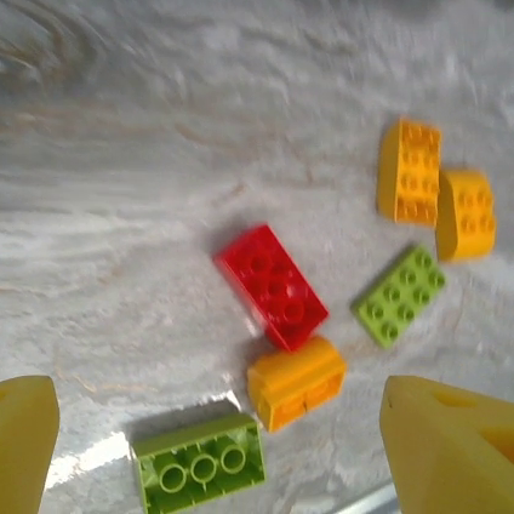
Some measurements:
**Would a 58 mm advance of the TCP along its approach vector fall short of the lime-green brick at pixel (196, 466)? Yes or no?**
Yes.

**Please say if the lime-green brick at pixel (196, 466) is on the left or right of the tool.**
Left.

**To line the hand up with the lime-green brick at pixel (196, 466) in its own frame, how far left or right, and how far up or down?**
Left: 10 mm, then down: 144 mm.

